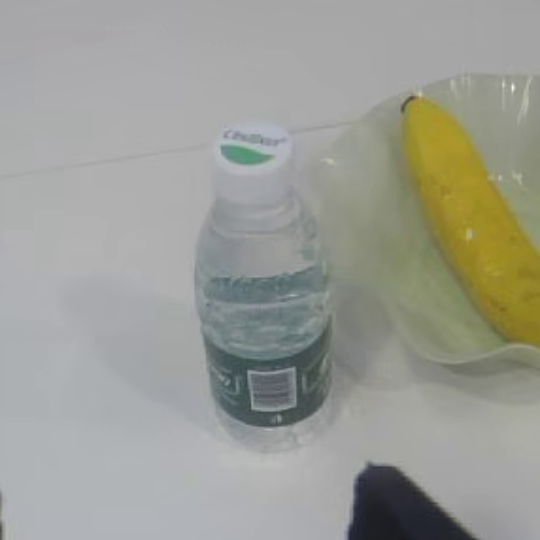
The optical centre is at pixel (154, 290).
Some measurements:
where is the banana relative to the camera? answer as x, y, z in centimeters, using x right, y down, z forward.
17.8, 0.7, 44.3

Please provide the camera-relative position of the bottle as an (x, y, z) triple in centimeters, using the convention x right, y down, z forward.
4.2, -0.8, 36.7

